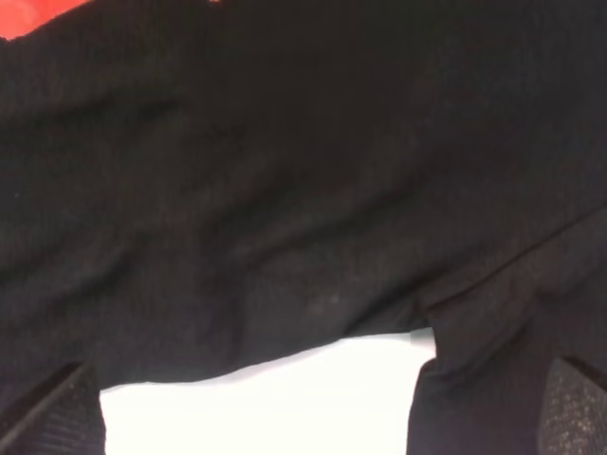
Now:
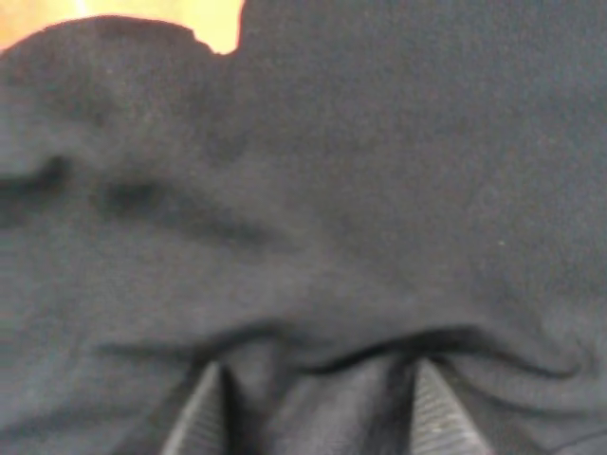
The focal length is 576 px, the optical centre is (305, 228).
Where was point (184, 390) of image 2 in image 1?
on the gripper
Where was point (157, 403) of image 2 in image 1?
on the gripper
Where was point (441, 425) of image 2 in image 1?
moved
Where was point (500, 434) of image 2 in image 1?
on the gripper
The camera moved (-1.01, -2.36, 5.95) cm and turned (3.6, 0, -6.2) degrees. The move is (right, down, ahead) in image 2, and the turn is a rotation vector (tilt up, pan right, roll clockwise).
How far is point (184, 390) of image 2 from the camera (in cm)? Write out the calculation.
In image 1: it moves with the camera, so can't triangulate
Depth by eye ≈ 10.6 cm
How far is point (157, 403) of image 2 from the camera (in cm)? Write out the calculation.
In image 1: it moves with the camera, so can't triangulate
Depth by eye ≈ 9.7 cm
